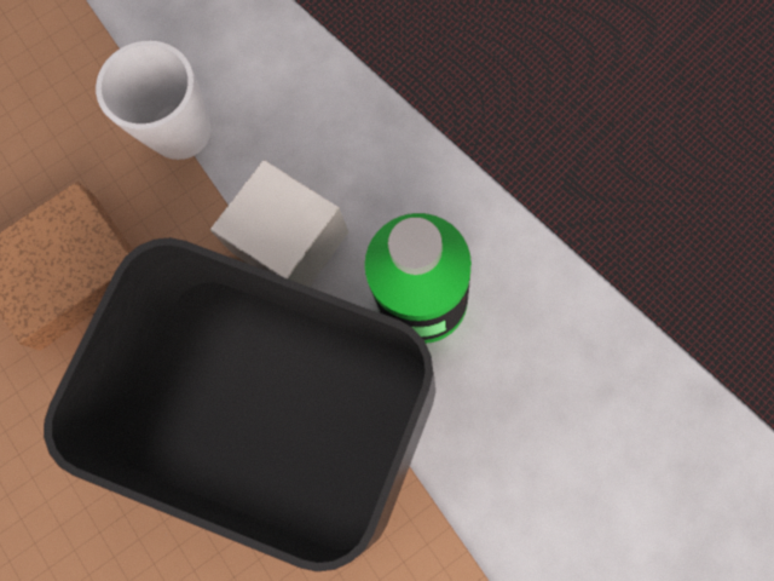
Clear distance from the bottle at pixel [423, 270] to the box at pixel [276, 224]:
4 cm
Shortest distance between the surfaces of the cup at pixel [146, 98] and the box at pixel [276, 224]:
6 cm
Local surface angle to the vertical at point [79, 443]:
0 deg
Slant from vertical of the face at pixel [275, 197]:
90 deg
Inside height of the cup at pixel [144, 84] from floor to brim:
7 cm
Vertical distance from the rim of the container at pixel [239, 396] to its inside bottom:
9 cm
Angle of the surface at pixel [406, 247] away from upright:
90 deg
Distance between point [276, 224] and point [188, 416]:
15 cm
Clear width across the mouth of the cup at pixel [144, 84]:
6 cm
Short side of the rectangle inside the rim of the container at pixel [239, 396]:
14 cm
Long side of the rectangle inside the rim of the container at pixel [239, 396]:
20 cm
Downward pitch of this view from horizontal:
76 deg
